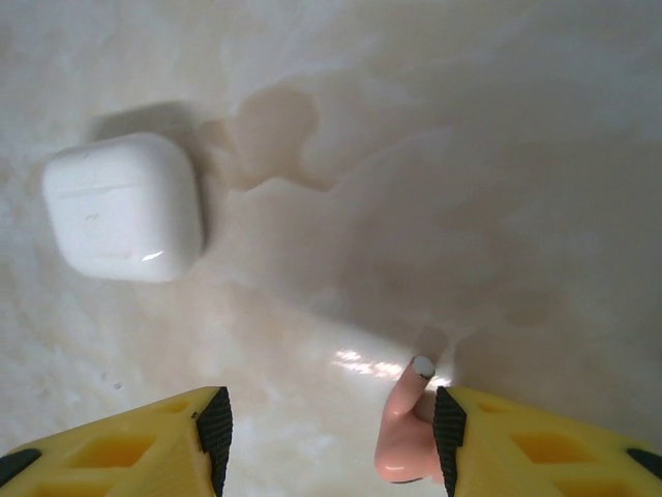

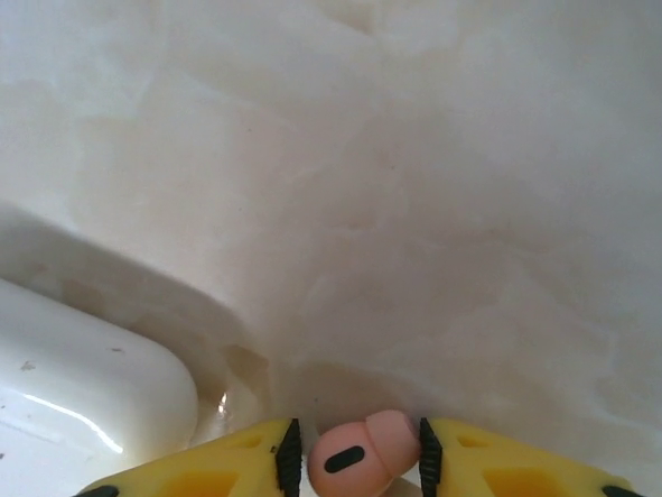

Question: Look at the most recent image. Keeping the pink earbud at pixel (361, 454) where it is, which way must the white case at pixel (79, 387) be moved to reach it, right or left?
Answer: Right

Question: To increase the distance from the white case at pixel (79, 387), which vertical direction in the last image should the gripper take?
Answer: Down

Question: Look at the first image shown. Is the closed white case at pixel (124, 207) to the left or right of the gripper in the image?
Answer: Left

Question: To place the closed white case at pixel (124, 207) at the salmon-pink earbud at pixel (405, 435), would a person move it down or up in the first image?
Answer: Down

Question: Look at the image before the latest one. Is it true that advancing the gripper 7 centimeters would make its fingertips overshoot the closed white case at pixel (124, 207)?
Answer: Yes

